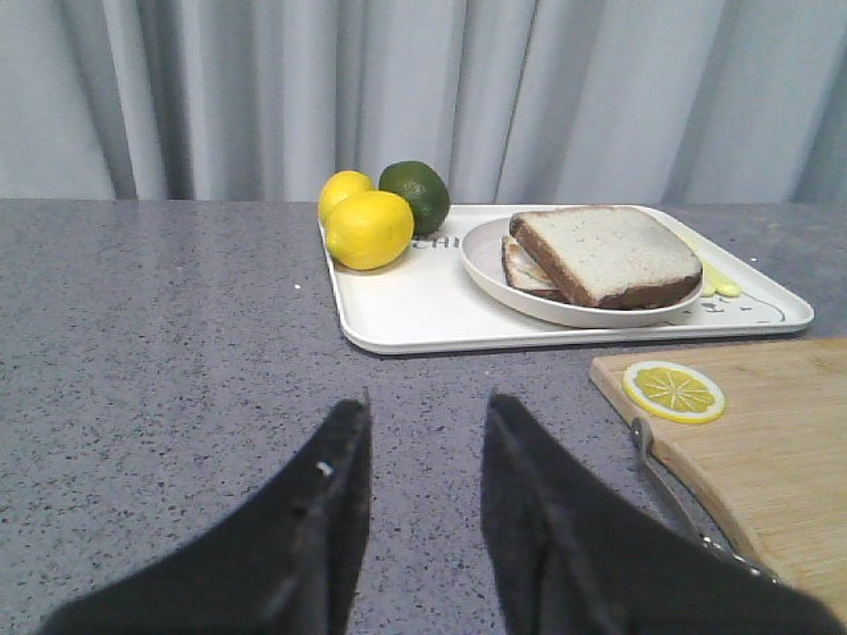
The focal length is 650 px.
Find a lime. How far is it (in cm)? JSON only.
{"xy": [410, 179], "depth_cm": 59.1}
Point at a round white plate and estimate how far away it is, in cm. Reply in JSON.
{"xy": [481, 245], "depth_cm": 58.1}
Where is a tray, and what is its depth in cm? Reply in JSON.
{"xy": [416, 304], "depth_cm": 49.6}
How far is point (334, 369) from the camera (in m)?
0.414
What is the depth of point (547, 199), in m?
0.820
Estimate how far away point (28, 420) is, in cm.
35.2
